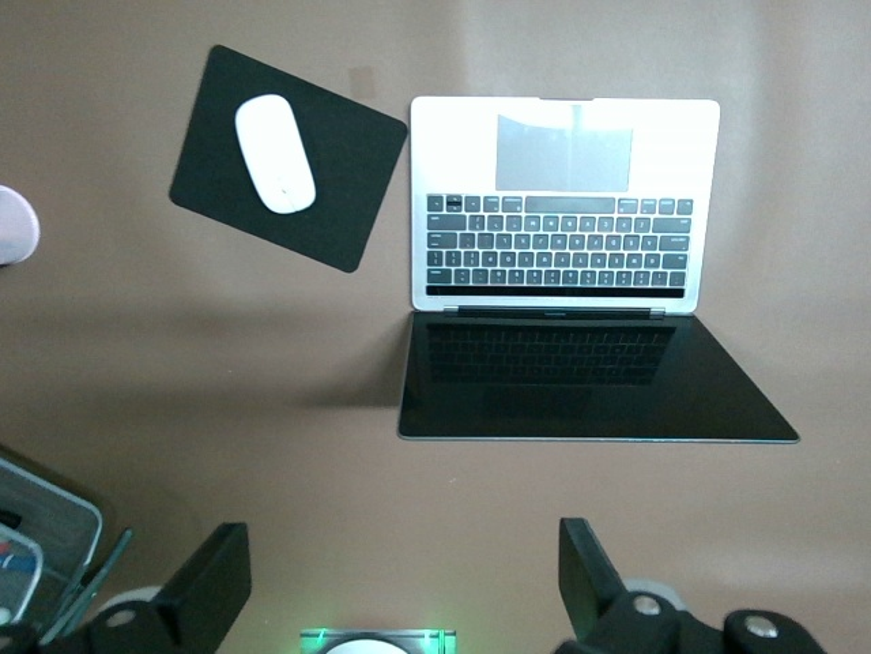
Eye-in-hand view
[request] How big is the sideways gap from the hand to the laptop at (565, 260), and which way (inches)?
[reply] right by 5.5in
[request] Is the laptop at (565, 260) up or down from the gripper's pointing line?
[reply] up
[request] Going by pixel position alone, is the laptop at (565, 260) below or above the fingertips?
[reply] above
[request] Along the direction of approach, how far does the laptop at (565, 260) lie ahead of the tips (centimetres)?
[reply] around 39.6cm
